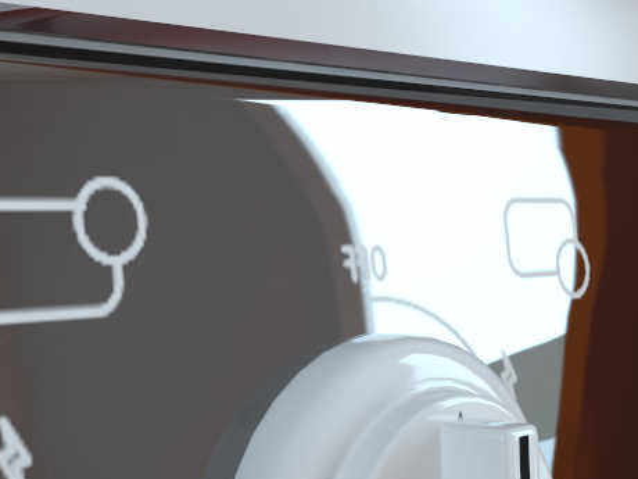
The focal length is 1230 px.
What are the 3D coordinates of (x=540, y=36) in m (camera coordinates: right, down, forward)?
(0.04, -0.03, 0.21)

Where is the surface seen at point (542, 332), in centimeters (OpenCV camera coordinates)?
(4, 1, 20)

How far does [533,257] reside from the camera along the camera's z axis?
0.20m

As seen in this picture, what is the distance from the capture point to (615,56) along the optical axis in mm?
223

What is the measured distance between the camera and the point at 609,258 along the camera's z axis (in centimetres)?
22

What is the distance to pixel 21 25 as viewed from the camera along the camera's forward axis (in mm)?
455

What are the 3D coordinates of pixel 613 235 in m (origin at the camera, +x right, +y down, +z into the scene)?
(0.05, 0.00, 0.22)

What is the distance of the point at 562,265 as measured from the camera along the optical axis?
0.67 feet

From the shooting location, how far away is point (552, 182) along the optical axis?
0.21 metres

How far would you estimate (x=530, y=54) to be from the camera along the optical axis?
0.21 m

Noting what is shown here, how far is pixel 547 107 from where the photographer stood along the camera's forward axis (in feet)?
0.69

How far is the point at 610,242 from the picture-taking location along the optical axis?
0.22 metres
